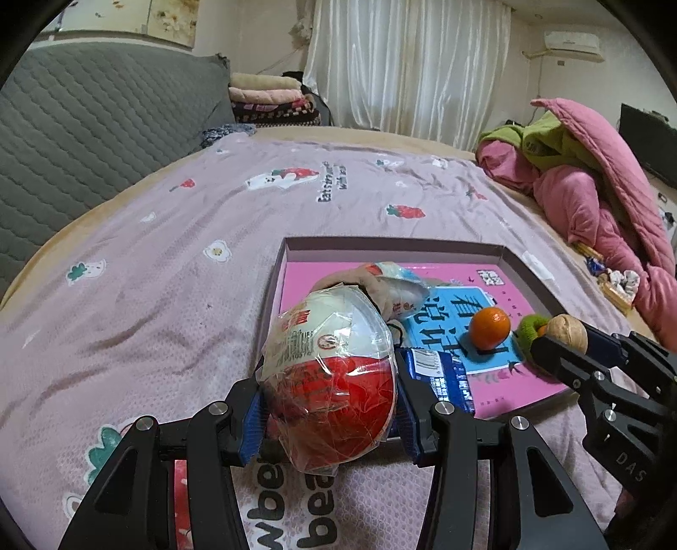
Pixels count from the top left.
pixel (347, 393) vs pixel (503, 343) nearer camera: Pixel (347, 393)
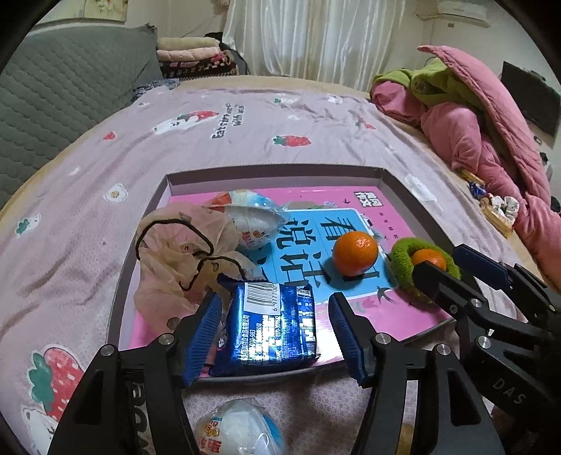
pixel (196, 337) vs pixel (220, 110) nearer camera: Pixel (196, 337)
